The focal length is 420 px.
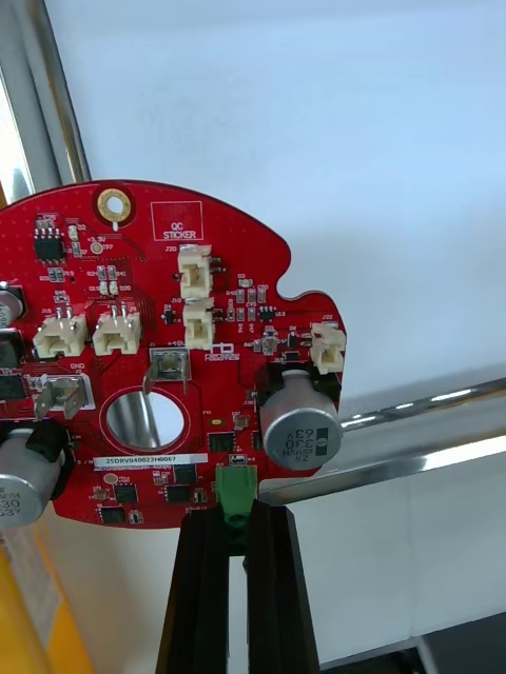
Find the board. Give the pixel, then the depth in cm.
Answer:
[169, 348], 10.2 cm

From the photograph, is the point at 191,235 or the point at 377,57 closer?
the point at 191,235

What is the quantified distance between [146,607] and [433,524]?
185mm

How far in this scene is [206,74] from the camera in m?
0.17

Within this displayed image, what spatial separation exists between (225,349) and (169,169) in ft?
0.35

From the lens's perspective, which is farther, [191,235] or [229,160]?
[229,160]

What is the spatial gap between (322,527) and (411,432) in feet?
0.27

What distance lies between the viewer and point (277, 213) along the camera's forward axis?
0.19 m

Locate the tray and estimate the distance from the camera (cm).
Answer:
[422, 419], 22.5 cm

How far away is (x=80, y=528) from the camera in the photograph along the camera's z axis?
0.22 m

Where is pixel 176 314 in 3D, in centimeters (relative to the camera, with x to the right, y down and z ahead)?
(-1.6, -0.3, 9.9)

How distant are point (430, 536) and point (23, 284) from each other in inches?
11.08

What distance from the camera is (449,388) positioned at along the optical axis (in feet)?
0.76

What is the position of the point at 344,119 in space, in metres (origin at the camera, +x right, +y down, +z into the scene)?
(0.045, -0.092, 0.182)

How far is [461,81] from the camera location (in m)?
0.18

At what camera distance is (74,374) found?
10.3cm

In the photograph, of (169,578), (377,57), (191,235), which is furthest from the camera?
(169,578)

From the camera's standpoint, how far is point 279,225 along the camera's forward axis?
0.19m

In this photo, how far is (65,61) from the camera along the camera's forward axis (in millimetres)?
160
